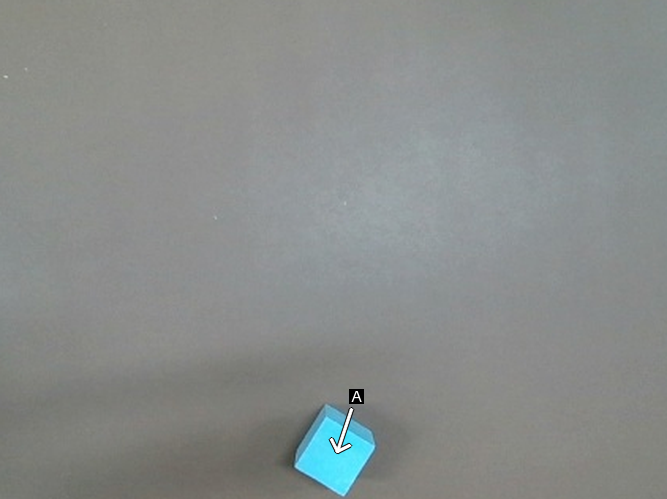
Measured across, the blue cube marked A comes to 6.4 cm.
